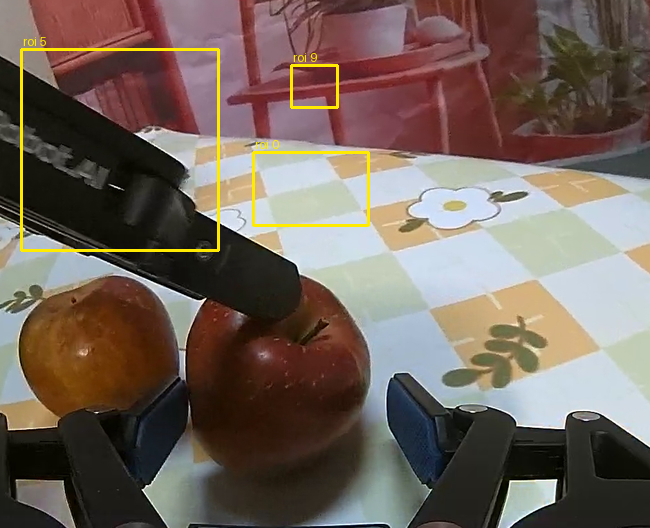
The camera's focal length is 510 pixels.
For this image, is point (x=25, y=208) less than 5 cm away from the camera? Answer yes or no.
No
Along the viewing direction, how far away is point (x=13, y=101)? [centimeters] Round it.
6 cm or so.
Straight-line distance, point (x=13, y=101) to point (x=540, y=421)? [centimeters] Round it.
Around 18 cm, point to point.
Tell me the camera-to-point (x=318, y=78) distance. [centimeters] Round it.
It's 82 cm away.
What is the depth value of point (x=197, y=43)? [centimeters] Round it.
Looks like 76 cm.
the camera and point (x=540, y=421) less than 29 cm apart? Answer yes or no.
Yes
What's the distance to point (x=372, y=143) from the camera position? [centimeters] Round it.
Approximately 89 cm.
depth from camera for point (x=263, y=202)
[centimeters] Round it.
It's roughly 36 cm from the lens.
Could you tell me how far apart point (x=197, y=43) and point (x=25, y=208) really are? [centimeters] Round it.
I'd say 78 cm.
